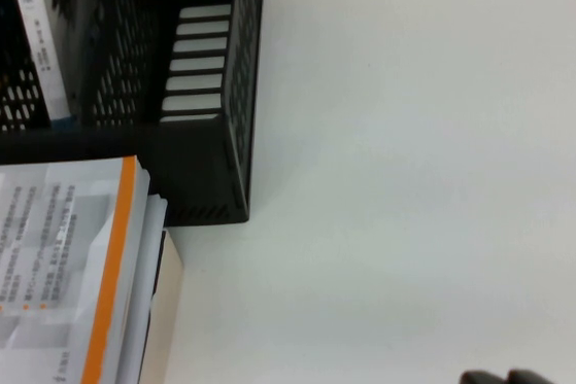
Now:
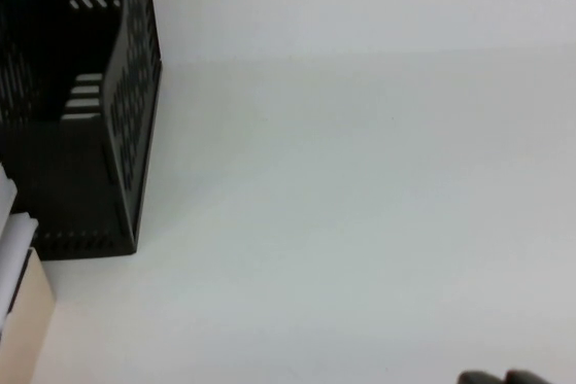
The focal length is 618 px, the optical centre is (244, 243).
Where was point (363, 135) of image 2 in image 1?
[468, 84]
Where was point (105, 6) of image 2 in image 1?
out of view
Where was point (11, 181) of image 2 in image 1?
[145, 171]
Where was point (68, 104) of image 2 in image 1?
[174, 45]
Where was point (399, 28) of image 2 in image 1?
out of view
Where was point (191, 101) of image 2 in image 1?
[293, 41]
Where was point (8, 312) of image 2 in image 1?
[153, 294]
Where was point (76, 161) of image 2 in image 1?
[201, 154]
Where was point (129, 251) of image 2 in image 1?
[243, 220]
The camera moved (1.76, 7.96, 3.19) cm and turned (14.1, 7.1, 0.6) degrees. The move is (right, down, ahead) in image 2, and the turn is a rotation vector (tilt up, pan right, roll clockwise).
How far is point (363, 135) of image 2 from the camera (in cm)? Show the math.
In image 1: (468, 84)
Lens distortion: small
Corrected for the turn = (468, 84) rotated by (-14.1, -7.1, -0.6) degrees = (378, 241)
Shift in y = 241 − 135 = 106 px
Pixels from centre = 241 − 243 = -2 px
Depth = (focal length × move down − pixels from centre × move ahead) / shift = (618 × 7.96 − (-2) × 3.19) / 106 = (4919.28 − (-6.38)) / 106 = 4925.66 / 106 = 46.5 cm
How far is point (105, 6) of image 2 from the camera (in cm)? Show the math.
In image 1: out of view, so can't triangulate
Depth by eye ≈ 53.4 cm
